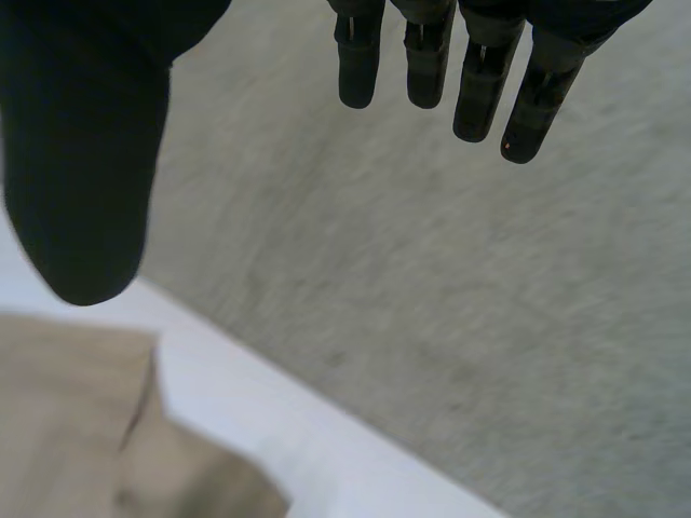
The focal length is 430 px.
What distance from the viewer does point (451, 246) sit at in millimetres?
649

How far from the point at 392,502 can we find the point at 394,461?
3.80 inches

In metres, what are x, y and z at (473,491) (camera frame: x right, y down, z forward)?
(0.209, 0.375, 0.669)

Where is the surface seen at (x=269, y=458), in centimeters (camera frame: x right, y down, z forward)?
(-8.6, 24.3, 50.6)

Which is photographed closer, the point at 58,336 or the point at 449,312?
the point at 58,336

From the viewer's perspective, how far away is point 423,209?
0.655 m

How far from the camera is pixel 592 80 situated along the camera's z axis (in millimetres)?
587

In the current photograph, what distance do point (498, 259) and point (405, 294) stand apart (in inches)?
5.86

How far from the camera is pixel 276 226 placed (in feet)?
2.323

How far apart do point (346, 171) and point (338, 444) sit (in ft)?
1.345

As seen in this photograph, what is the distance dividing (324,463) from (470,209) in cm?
41.1

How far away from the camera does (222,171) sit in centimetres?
72.1

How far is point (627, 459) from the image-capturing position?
2.025 feet

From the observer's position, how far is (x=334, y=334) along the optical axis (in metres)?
0.700

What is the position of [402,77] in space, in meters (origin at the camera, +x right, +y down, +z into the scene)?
(0.092, -0.272, 0.647)

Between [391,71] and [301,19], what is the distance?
170 millimetres

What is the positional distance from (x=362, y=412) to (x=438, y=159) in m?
0.424

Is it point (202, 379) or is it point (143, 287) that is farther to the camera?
point (143, 287)

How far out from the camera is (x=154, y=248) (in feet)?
2.495

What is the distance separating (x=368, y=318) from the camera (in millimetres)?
686

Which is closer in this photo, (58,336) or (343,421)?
(58,336)
